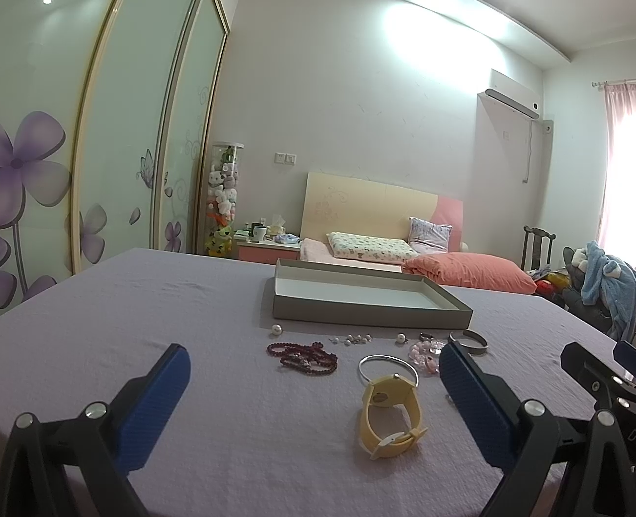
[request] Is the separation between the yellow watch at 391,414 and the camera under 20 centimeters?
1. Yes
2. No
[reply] 2
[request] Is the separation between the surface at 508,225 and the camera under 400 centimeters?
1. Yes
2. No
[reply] 1
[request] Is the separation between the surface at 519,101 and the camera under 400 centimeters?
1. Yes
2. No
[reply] 1
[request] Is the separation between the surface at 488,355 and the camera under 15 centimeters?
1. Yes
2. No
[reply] 2
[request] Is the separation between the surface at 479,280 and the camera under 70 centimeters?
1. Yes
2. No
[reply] 2
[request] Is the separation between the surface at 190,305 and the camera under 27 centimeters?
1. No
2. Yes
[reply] 1
